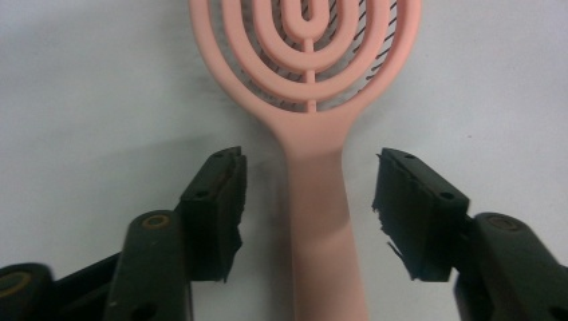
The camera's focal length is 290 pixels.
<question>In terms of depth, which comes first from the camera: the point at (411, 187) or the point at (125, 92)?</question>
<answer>point at (411, 187)</answer>
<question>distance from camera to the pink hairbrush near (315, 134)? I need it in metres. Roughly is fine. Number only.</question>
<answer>0.10</answer>
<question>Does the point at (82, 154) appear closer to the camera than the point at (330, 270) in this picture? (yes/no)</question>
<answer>no</answer>
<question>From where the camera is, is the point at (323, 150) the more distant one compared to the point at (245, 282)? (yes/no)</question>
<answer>no</answer>
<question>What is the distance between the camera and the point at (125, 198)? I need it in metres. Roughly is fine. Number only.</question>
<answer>0.12</answer>
